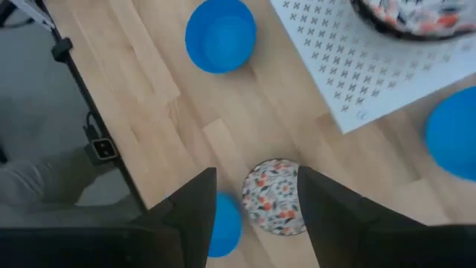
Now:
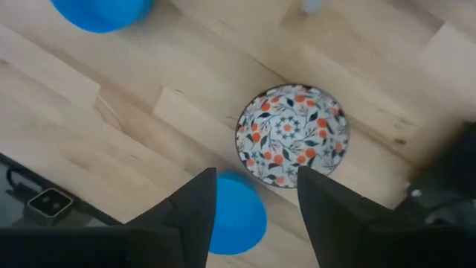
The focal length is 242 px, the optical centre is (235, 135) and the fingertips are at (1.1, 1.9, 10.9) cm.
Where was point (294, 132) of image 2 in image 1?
[288, 194]
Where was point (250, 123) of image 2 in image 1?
[261, 172]
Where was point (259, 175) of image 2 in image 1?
[248, 209]
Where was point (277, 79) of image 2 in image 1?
[295, 155]
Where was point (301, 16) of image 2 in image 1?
[330, 122]
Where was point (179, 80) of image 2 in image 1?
[232, 120]
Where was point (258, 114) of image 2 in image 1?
[270, 169]
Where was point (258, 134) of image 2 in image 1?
[263, 182]
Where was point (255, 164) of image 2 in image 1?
[250, 200]
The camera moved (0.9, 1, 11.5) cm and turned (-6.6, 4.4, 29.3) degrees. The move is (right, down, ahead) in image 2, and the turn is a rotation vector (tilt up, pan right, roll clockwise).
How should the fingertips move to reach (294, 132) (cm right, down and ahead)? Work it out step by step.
Same point in image 1: (288, 194)
Lens distortion: small, but the point shifts too little to triangulate reliably
Depth by eye: about 30.9 cm
Right of the camera = (x - centre x) * depth / focal length = (294 - 235) * 30.9 / 242 = 7.5 cm
Down from the camera = (y - centre y) * depth / focal length = (132 - 135) * 30.9 / 242 = -0.4 cm
Offset = (right, down, depth) - fingertips = (7.5, -0.4, 30.9) - (1.1, 1.9, 10.9) = (6.4, -2.3, 20.0) cm
Between the fingers? no
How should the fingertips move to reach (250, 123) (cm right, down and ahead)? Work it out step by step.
Same point in image 1: (261, 172)
Lens distortion: small
With the camera's turn undone = (261, 172) rotated by (6.6, -4.4, -29.3) degrees = (251, 132)
Parallax in y = 132 - 123 = 9 px, too small to triangulate
Depth by eye: about 28.9 cm
Right of the camera = (x - centre x) * depth / focal length = (250 - 235) * 28.9 / 242 = 1.8 cm
Down from the camera = (y - centre y) * depth / focal length = (123 - 135) * 28.9 / 242 = -1.4 cm
Offset = (right, down, depth) - fingertips = (1.8, -1.4, 28.9) - (1.1, 1.9, 10.9) = (0.7, -3.3, 18.0) cm
Between the fingers? no
